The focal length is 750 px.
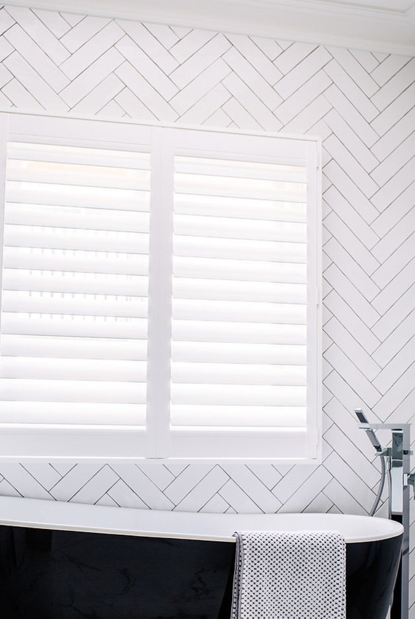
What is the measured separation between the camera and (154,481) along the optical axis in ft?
9.53

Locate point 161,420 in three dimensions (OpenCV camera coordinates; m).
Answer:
(-0.18, 0.43, 2.92)

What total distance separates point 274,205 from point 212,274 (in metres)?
0.43

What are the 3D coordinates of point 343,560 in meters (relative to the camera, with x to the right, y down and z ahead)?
(0.42, 0.77, 2.29)

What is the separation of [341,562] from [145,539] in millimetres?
617

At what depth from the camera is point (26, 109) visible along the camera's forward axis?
2951 millimetres

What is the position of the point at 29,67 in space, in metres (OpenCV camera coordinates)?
(-0.71, -0.96, 3.00)

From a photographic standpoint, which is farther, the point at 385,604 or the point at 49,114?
the point at 49,114

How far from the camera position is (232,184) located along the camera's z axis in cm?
314

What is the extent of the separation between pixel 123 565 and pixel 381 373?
5.12ft

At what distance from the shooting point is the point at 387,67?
3448mm

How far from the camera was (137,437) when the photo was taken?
289 cm

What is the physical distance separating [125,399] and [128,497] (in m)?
0.38

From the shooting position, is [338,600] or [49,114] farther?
[49,114]

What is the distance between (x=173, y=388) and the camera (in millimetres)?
2954

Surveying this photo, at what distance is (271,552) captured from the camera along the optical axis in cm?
220

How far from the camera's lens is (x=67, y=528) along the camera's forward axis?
2.08 m

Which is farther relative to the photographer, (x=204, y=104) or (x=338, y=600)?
(x=204, y=104)

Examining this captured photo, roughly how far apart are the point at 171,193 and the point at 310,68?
2.88ft

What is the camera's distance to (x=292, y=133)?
3263mm

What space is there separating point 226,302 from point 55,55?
1205 mm
